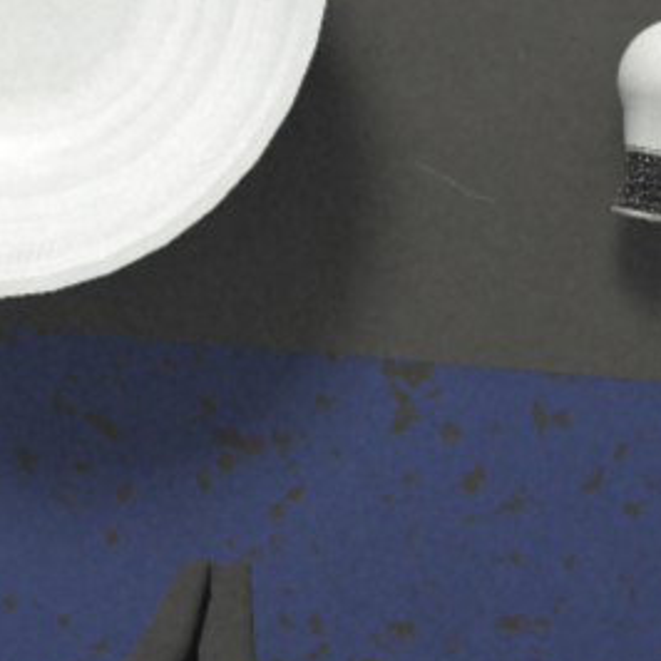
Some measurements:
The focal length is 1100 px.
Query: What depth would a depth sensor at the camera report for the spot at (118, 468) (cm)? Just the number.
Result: 24.7
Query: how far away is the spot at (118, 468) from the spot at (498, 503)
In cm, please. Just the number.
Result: 8.7
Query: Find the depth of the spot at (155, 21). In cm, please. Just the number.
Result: 22.6
